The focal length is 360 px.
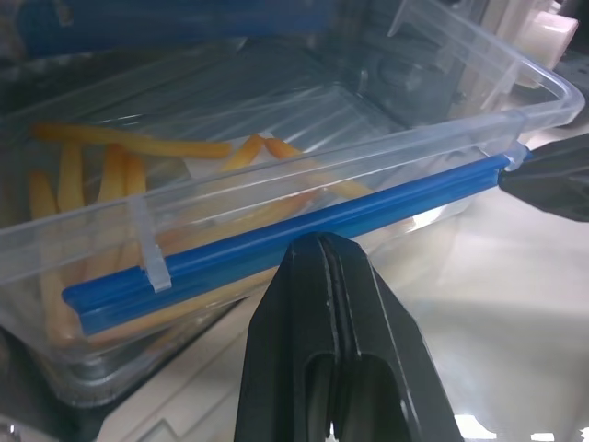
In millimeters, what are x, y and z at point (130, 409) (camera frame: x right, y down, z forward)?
(-61, 70, 134)

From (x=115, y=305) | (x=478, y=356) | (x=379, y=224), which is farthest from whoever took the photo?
(x=478, y=356)

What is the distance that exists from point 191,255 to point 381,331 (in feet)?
0.156

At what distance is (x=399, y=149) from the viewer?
10.8 cm

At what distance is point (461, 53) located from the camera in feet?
0.622

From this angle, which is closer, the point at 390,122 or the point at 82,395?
the point at 82,395

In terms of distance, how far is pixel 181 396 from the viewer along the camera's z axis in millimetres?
138

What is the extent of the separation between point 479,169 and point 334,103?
0.145 metres

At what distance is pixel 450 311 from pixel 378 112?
142 millimetres

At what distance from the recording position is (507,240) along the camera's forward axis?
21.1cm

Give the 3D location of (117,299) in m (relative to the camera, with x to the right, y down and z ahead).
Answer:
(-0.040, 0.017, 0.081)

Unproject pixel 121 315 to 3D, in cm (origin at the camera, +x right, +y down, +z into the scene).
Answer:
(-4.0, 2.2, 8.3)

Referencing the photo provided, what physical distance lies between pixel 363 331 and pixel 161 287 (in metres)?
0.046

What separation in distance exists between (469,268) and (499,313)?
0.028 metres

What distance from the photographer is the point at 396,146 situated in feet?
0.355

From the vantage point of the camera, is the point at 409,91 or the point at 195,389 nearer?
the point at 195,389

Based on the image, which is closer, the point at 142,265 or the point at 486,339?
the point at 142,265

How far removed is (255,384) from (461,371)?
0.464 feet

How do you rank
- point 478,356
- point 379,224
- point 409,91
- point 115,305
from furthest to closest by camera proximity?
point 409,91
point 478,356
point 379,224
point 115,305

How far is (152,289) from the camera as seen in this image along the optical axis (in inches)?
3.27

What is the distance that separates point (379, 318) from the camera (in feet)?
0.209

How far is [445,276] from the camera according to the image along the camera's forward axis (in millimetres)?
196

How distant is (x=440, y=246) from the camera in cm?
21.0
